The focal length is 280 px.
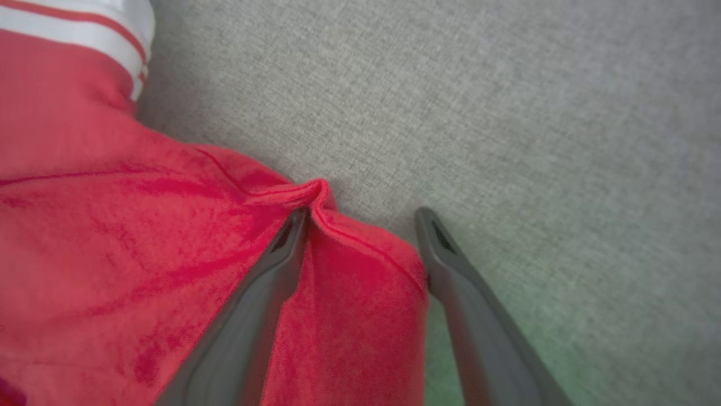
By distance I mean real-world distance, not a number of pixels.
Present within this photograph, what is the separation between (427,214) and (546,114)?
5.1 centimetres

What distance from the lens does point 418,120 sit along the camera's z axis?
0.093 meters

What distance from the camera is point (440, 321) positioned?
0.090m

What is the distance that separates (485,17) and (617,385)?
13.0 cm

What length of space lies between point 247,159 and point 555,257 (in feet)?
0.354

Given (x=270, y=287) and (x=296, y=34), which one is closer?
(x=270, y=287)

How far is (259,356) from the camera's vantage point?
0.064m

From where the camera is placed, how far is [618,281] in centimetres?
8.4

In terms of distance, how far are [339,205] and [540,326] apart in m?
0.076

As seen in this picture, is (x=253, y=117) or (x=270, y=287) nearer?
(x=270, y=287)

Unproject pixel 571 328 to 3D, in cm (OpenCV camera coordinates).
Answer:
(6.8, 4.1, 8.5)

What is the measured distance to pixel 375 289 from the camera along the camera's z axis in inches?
3.46

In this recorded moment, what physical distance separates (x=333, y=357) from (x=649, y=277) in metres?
0.106

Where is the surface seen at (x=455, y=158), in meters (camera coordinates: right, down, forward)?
(0.032, -0.014, 0.091)

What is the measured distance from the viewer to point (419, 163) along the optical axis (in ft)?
0.302

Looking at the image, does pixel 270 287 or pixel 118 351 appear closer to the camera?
pixel 270 287

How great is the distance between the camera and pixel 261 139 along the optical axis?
3.89 inches

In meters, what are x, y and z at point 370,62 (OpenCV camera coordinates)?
(0.004, -0.048, 0.095)

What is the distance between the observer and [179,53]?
0.341 feet

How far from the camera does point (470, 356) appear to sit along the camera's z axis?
0.063 meters
